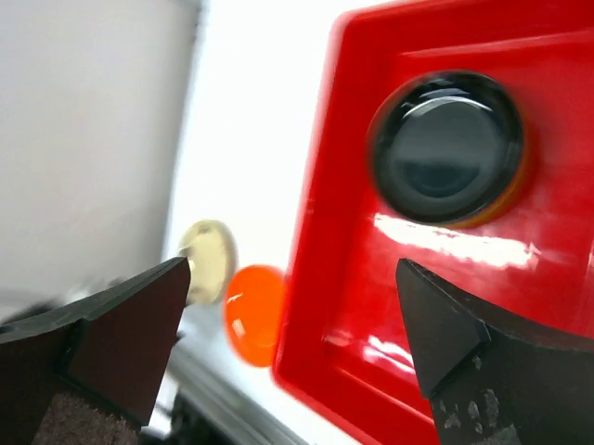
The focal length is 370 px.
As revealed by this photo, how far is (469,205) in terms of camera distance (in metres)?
0.333

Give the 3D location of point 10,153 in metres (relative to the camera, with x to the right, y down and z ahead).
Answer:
(-0.485, -0.110, 0.593)

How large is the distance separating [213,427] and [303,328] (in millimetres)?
314

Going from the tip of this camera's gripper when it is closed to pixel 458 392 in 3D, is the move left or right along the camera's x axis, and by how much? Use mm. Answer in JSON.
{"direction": "right", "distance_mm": 44}

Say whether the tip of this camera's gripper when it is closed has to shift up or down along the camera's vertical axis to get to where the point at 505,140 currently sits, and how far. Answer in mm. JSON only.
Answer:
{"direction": "up", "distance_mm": 89}

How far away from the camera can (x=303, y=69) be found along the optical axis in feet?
1.779

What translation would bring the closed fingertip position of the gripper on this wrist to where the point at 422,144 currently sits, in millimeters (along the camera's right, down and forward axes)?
(124, -96, 217)

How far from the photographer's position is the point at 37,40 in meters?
0.591

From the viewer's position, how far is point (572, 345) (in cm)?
6.3

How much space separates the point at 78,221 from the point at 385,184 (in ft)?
1.953

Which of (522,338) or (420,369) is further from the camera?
(420,369)

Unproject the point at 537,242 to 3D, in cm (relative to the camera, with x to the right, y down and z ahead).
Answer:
(21.3, 2.1, 33.0)

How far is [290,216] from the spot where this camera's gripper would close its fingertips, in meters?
0.388

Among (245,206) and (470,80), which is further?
(245,206)

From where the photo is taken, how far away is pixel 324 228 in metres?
0.433

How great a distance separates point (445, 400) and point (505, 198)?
11.00 inches

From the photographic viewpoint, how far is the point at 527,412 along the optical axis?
0.063 meters

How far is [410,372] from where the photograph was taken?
39.9cm

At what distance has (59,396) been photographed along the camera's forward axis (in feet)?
0.237

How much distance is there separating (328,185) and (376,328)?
178mm

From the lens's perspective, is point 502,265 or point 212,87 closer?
point 502,265

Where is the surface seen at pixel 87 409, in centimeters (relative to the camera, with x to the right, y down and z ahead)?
(-4.9, 4.3, 8.2)

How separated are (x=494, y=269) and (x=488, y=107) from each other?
0.154 m

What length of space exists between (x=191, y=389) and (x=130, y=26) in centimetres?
69.1

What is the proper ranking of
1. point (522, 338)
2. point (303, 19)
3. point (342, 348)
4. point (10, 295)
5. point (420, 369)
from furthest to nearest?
1. point (10, 295)
2. point (303, 19)
3. point (342, 348)
4. point (420, 369)
5. point (522, 338)

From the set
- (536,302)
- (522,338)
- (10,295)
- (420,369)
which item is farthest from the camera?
(10,295)

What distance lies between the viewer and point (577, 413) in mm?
55
